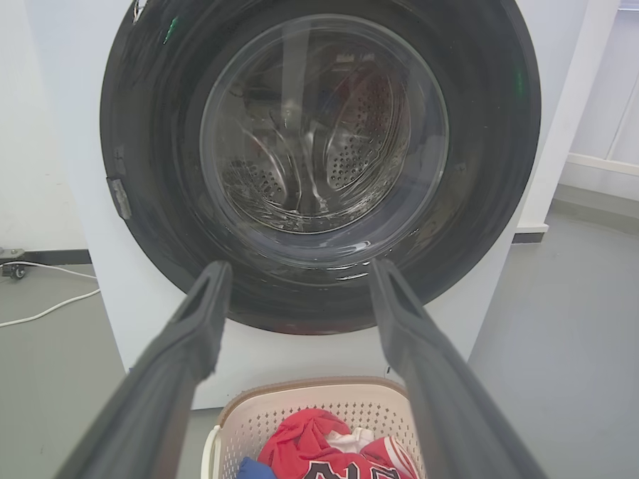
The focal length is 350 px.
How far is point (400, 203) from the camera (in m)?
0.509
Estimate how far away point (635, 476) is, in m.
0.563
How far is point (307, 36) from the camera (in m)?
0.373
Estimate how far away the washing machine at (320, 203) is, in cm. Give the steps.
True span ≈ 53.8 cm
Edge pixels: (77, 203), (519, 203)
Span in pixels = 519 - 77 = 442 px
Depth = focal length · true span / span in pixels = 350 · 53.8 / 442 = 42.6 cm
